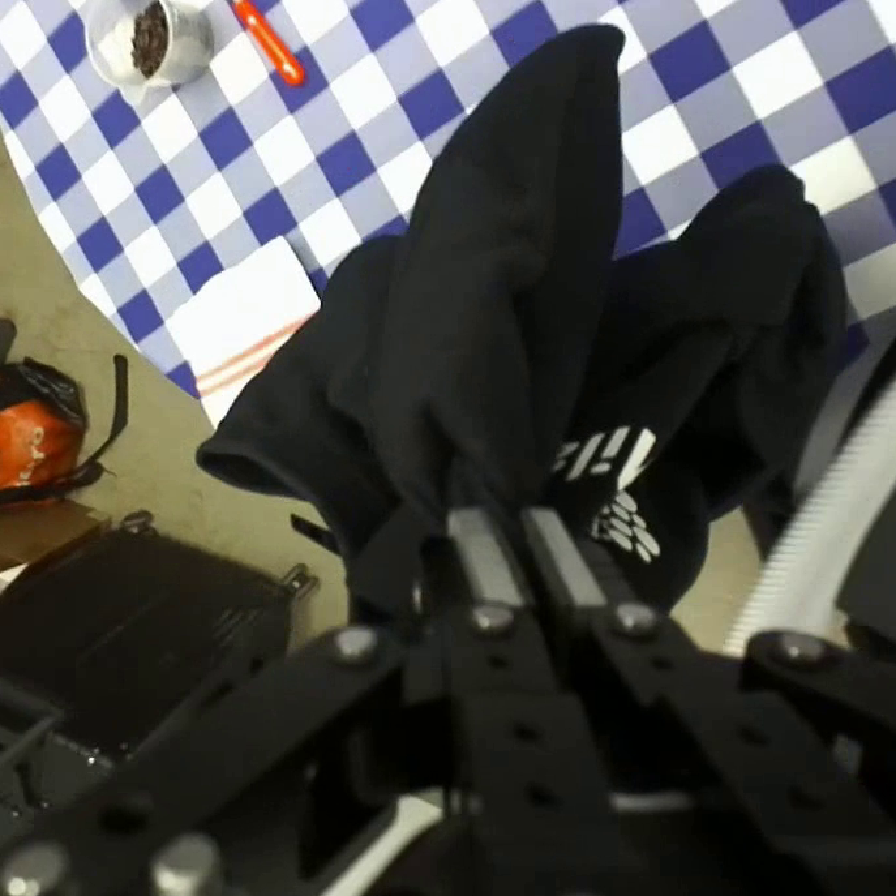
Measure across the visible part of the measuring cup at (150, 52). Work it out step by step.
Physical size: about 10.5 cm
Endpoints: (89, 52), (211, 52)
Apparent size = 211 - 89 = 122 px
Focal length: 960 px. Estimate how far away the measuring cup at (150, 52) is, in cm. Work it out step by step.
Distance = focal length * physical size / apparent size = 960 * 10.5 / 122 = 82.6 cm
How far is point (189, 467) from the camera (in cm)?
186.3
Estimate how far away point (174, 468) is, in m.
1.878
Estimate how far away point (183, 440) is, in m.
1.851
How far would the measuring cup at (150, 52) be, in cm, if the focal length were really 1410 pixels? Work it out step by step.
Distance = focal length * physical size / apparent size = 1410 * 10.5 / 122 = 121.4 cm
